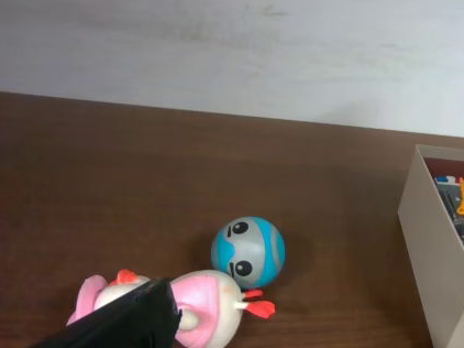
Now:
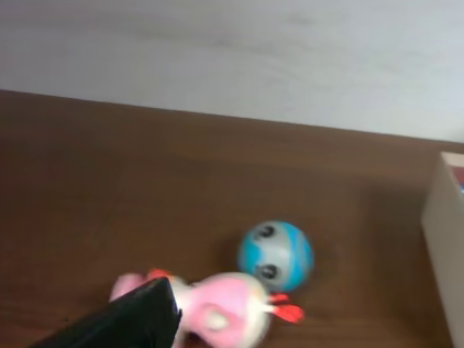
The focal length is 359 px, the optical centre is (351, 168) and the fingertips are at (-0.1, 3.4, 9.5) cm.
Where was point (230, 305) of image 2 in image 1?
[201, 304]
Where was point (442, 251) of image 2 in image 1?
[418, 242]
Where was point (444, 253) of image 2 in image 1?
[420, 244]
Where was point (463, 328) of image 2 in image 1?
[438, 316]
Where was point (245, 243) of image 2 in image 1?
[218, 240]
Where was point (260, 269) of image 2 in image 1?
[233, 266]
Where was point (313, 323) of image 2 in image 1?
[288, 317]
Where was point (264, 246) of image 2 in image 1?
[237, 242]
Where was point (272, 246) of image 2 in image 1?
[245, 242]
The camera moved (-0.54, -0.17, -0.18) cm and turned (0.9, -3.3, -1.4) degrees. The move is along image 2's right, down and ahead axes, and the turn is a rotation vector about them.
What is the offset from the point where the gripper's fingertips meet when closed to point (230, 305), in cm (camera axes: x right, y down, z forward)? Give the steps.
Match in image 1: (201, 304)
Lens distortion: small
With the camera's turn undone = (201, 304) rotated by (-0.9, 3.3, 1.4) degrees = (221, 304)
Parallax in x = 221 − 230 = -9 px, too small to triangulate
Depth ≈ 23.5 cm
Right of the camera ≈ -8.0 cm
Down from the camera ≈ 9.1 cm
From the fingertips = (right, down, depth) − fingertips = (-8.0, 9.1, 23.5) − (-0.1, 3.4, 9.5) = (-7.9, 5.7, 14.0) cm
Between the fingers? no
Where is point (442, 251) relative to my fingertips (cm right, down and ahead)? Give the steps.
Match in image 1: (418, 242)
Lens distortion: small
With the camera's turn undone = (418, 242) rotated by (-0.9, 3.3, 1.4) degrees = (438, 251)
Parallax in x = 438 − 442 = -4 px, too small to triangulate
Depth ≈ 34.3 cm
Right of the camera = (x − centre x) × depth ÷ focal length = (442 − 351) × 34.3 ÷ 359 = 8.7 cm
Down from the camera = (y − centre y) × depth ÷ focal length = (251 − 168) × 34.3 ÷ 359 = 7.9 cm
From the fingertips = (right, down, depth) − fingertips = (8.7, 7.9, 34.3) − (-0.1, 3.4, 9.5) = (8.8, 4.5, 24.8) cm
Between the fingers? no
